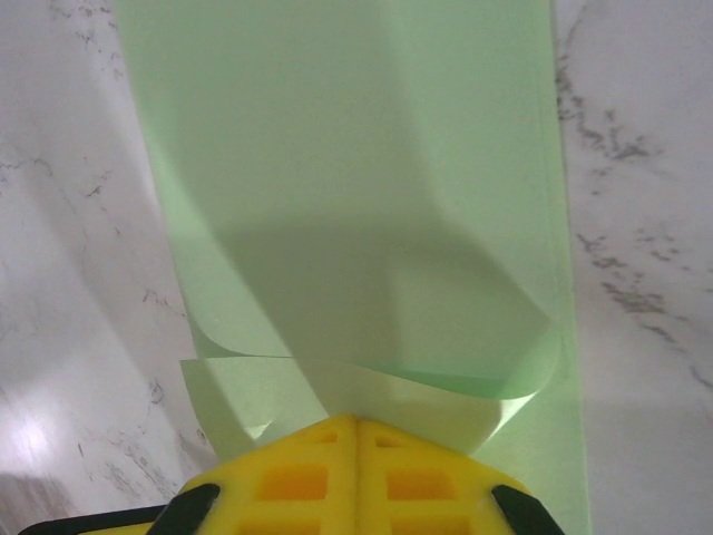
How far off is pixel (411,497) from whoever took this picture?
I'd say 7.2 centimetres.
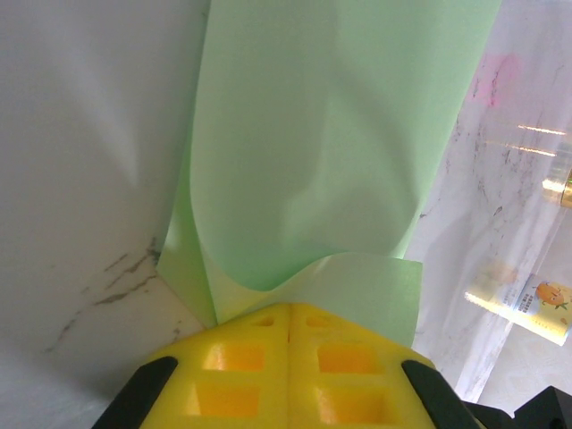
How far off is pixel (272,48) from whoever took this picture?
I'd say 6.1 centimetres.
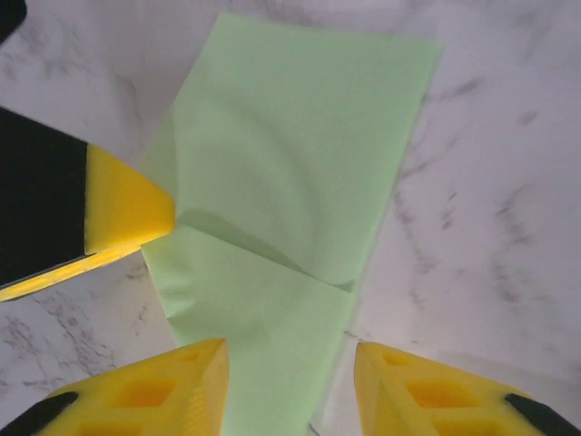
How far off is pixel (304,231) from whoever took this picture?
I'd say 13.9 centimetres.
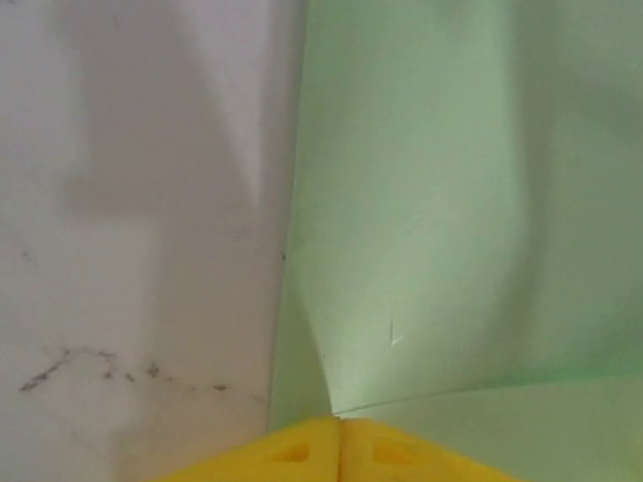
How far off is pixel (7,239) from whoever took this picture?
I'd say 7.1 centimetres.
